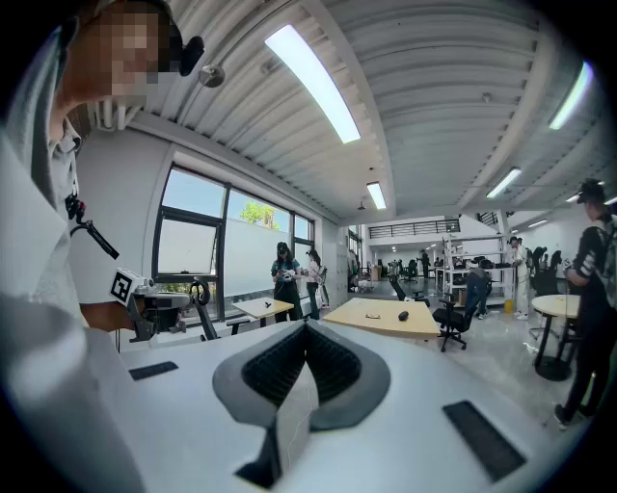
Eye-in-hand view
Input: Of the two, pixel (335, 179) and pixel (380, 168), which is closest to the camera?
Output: Pixel (380, 168)
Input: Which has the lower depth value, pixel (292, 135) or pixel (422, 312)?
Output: Pixel (422, 312)
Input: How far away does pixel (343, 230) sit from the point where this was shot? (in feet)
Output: 16.9 ft
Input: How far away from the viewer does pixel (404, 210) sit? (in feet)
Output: 12.0 ft
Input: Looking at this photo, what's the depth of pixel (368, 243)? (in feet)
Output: 18.7 ft
